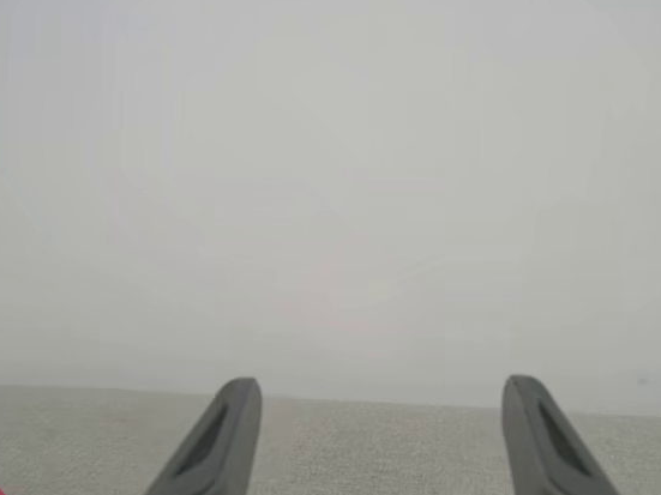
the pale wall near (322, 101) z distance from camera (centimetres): 57.9
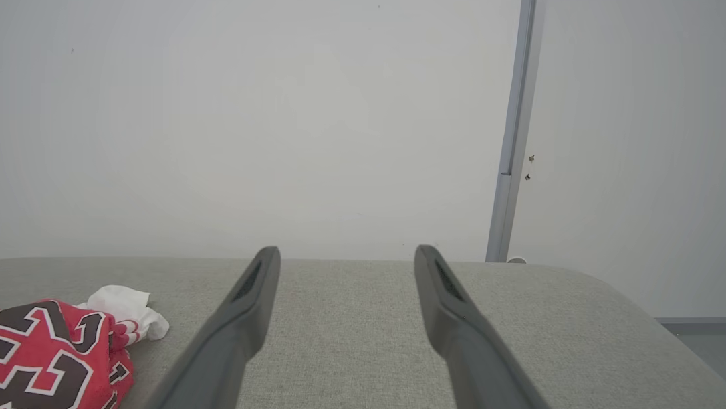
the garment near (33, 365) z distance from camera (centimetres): 20.6
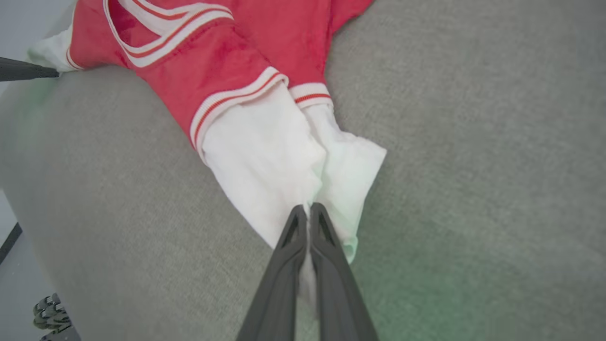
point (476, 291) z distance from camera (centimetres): 11.9
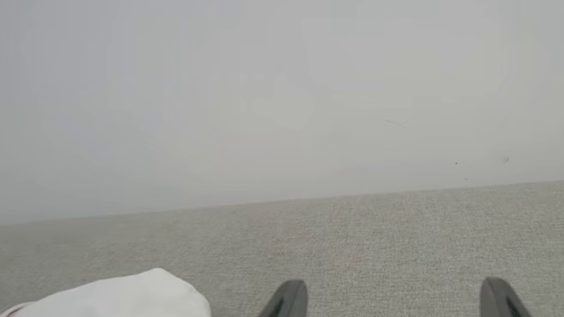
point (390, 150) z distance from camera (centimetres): 56.1
